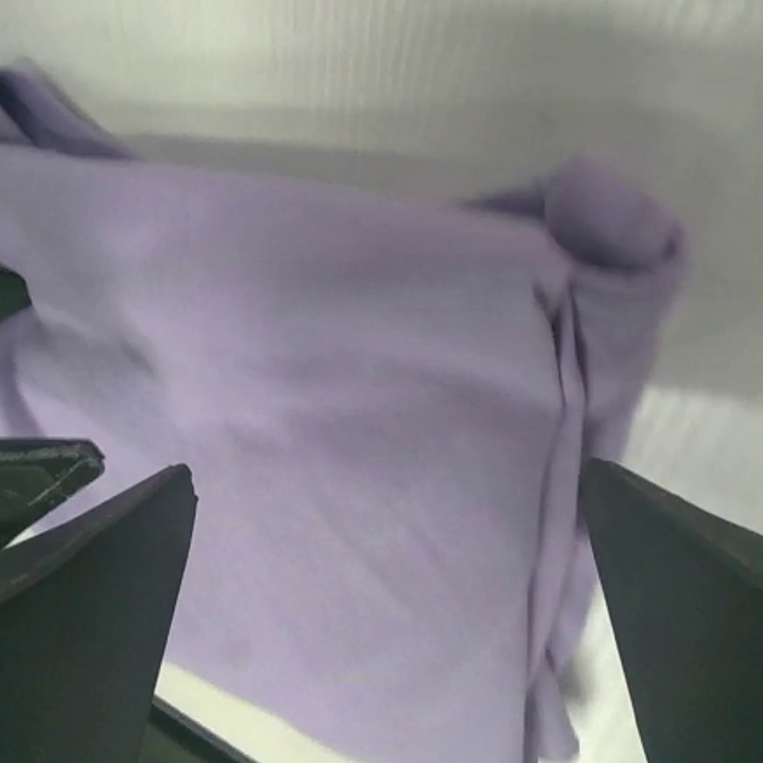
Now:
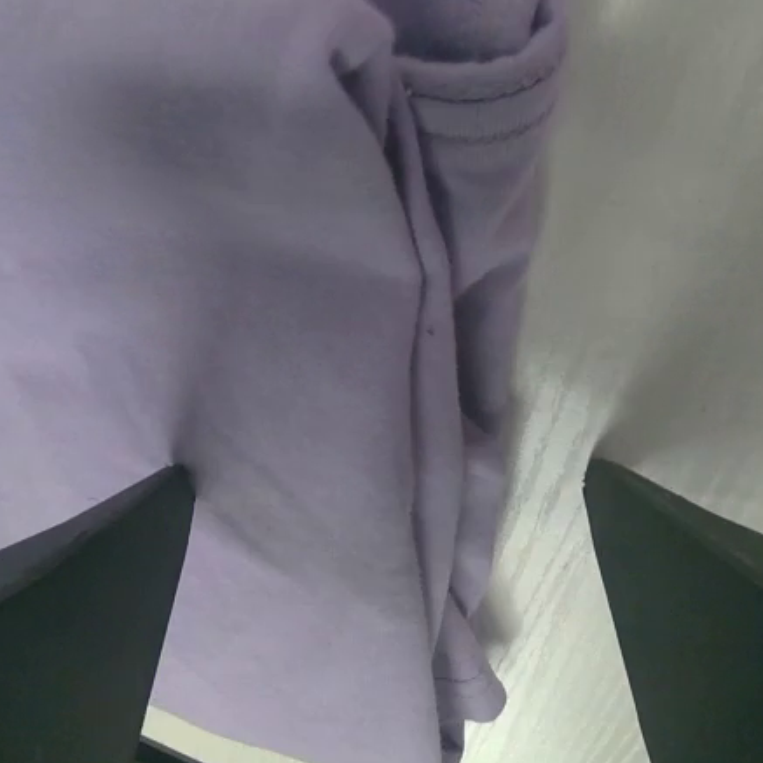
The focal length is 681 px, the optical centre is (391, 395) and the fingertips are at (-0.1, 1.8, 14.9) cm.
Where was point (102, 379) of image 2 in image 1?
[300, 445]
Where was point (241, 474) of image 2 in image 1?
[397, 532]
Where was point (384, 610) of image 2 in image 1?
[495, 652]
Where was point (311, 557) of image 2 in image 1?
[441, 602]
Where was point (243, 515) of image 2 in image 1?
[391, 563]
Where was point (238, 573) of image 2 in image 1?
[376, 610]
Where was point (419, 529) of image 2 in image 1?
[533, 591]
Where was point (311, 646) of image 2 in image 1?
[426, 676]
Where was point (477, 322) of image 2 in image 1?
[597, 435]
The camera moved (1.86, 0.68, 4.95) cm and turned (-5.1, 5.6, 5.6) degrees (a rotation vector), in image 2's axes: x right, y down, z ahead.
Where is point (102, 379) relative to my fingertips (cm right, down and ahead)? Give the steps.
Same point in image 1: (300, 445)
Lens distortion: small
Without the rotation = (300, 445) rotated by (5.1, -5.6, -5.6) degrees = (234, 397)
Shift in x = 234 - 102 = 132 px
Pixels from centre = 234 - 391 = -157 px
Depth = (focal length * move right - pixels from centre * move ahead) / shift = (681 * 1.86 - (-157) * 4.95) / 132 = (1266.66 - (-777.15)) / 132 = 2043.81 / 132 = 15.5 cm
Right of the camera = (x - centre x) * depth / focal length = (102 - 391) * 15.5 / 681 = -6.6 cm
Down from the camera = (y - centre y) * depth / focal length = (379 - 395) * 15.5 / 681 = -0.4 cm
Offset = (right, down, depth) - fingertips = (-6.6, -0.4, 15.5) - (-0.1, 1.8, 14.9) = (-6.5, -2.2, 0.6) cm
Between the fingers? no
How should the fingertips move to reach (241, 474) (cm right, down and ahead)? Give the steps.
Same point in image 1: (397, 532)
Lens distortion: small
Without the rotation = (397, 532) rotated by (5.1, -5.6, -5.6) degrees = (341, 472)
Shift in x = 341 - 241 = 100 px
Pixels from centre = 341 - 391 = -50 px
Depth = (focal length * move right - pixels from centre * move ahead) / shift = (681 * 1.86 - (-50) * 4.95) / 100 = (1266.66 - (-247.5)) / 100 = 1514.16 / 100 = 15.1 cm
Right of the camera = (x - centre x) * depth / focal length = (241 - 391) * 15.1 / 681 = -3.3 cm
Down from the camera = (y - centre y) * depth / focal length = (474 - 395) * 15.1 / 681 = 1.8 cm
Offset = (right, down, depth) - fingertips = (-3.3, 1.8, 15.1) - (-0.1, 1.8, 14.9) = (-3.2, 0.0, 0.2) cm
Between the fingers? maybe
